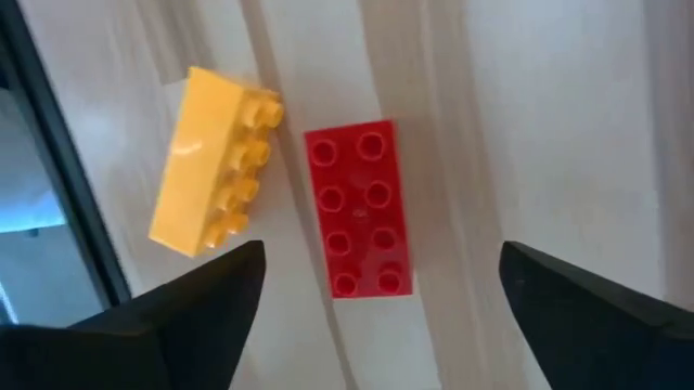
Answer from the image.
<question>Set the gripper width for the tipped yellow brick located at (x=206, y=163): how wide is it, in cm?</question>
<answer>3.4 centimetres</answer>
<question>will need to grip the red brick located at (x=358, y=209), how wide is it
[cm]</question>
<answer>2.9 centimetres</answer>
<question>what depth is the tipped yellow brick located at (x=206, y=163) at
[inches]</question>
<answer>4.4 inches</answer>
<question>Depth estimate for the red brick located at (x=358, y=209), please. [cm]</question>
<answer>11.7 centimetres</answer>
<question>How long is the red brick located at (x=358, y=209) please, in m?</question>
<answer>0.060 metres</answer>
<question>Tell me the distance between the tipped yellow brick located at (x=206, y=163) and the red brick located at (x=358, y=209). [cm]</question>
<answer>5.1 centimetres</answer>
